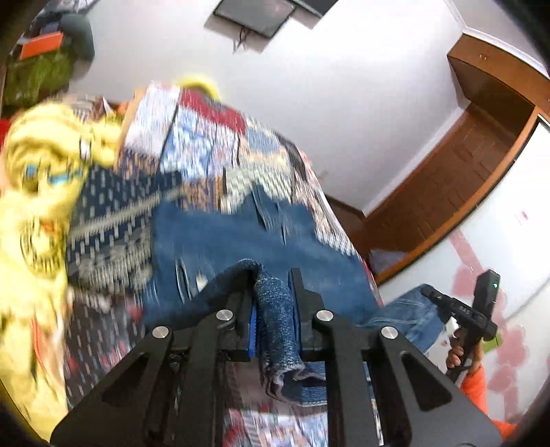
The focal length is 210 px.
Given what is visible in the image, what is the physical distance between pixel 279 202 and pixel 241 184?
104 millimetres

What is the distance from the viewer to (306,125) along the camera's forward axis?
145.6 cm

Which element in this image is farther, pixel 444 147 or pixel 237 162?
pixel 444 147

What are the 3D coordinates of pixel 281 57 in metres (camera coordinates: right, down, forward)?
(0.033, -1.021, 1.024)

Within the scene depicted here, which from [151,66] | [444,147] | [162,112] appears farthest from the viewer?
[444,147]

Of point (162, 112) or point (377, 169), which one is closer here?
point (162, 112)

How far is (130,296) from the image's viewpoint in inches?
8.71

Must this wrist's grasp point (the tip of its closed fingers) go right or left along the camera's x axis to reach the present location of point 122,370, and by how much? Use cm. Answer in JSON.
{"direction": "left", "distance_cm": 5.0}

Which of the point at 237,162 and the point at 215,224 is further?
the point at 237,162

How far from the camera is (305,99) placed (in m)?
1.283

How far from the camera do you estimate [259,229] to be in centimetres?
38.3

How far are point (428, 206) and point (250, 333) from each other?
2.183 meters

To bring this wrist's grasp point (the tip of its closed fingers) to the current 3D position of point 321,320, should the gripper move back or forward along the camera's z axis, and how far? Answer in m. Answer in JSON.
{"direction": "back", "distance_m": 0.059}

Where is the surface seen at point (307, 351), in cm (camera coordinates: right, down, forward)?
(1.1, 4.5, 6.4)

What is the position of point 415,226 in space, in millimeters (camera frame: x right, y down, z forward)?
(1373, 39, 1746)

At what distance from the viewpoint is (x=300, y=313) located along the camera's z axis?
3.11 inches

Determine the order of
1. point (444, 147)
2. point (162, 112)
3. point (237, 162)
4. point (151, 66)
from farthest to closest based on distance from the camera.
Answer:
point (444, 147), point (151, 66), point (237, 162), point (162, 112)

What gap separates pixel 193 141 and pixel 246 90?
36.86 inches

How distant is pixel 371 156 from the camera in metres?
1.786

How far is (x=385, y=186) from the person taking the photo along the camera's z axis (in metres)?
2.156

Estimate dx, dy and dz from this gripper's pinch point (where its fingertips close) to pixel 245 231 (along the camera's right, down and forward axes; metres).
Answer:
(-0.052, -0.018, 0.236)

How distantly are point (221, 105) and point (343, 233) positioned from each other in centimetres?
60.7

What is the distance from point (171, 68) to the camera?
915 mm

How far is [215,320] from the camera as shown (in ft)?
0.238

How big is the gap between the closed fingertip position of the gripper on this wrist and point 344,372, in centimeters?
8.5

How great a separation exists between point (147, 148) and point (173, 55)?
3.271 ft

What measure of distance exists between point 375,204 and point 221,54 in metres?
2.137
